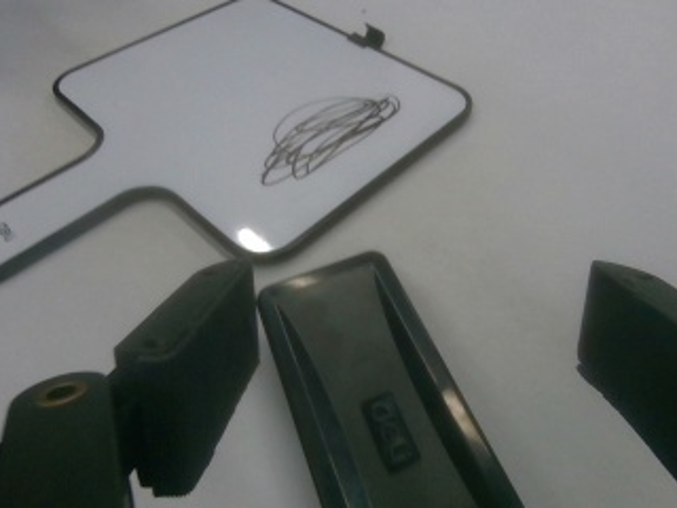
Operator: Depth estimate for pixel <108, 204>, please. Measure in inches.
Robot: Approximately 8.7 in.
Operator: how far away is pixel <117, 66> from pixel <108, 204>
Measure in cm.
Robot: Approximately 11.9 cm.
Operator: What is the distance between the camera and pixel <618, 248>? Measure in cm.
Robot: Approximately 19.7 cm.
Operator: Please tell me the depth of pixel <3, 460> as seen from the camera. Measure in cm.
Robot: Approximately 5.3 cm.
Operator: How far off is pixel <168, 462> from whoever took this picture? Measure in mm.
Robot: Approximately 69 mm.
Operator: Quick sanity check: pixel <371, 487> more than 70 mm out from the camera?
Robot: Yes.
